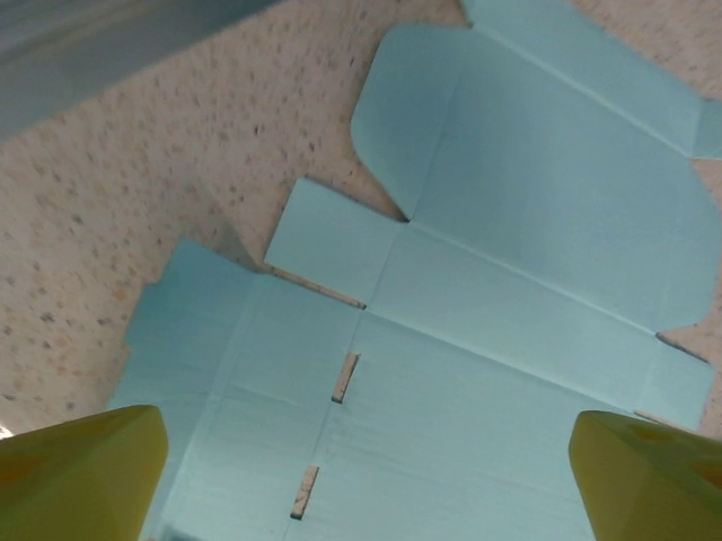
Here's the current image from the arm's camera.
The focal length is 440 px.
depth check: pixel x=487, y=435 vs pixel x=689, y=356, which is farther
Pixel x=689, y=356.

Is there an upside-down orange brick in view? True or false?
False.

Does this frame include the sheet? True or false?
True.

